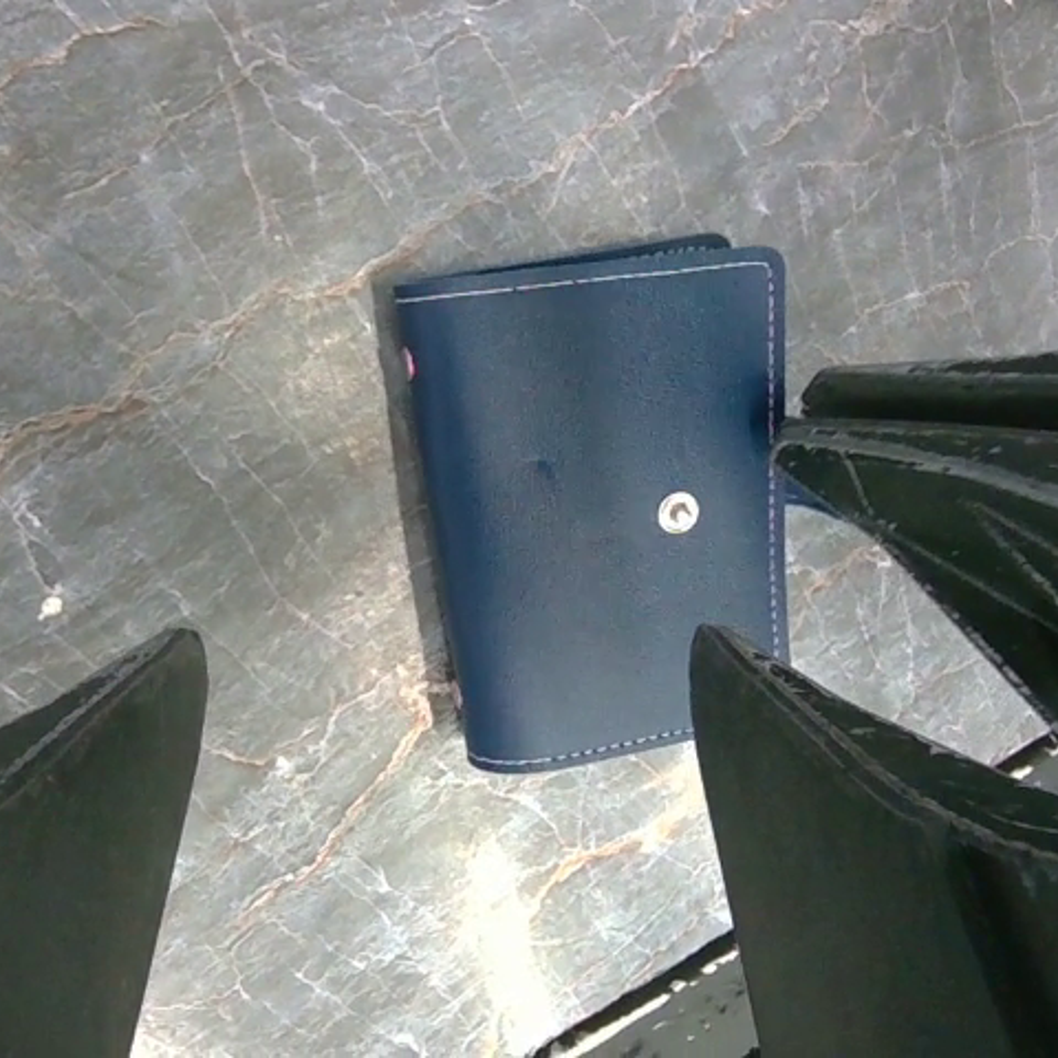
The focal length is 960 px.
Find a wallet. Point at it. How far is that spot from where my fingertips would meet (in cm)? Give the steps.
Where the fingertips would meet: at (443, 651), depth ≈ 14.9 cm
Wallet: at (594, 358), depth ≈ 18.9 cm
Forward = object depth - fingertip depth = 18.9 - 14.9 = 4.0 cm
Right of the fingertips ≈ 2.9 cm
Down from the fingertips ≈ -5.3 cm
Distance = √(forward² + right² + down²) = √(4.0² + 2.9² + (-5.3)²) = 7.2 cm
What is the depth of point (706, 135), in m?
0.21
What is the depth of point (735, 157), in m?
0.22
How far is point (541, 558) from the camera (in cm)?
19.6
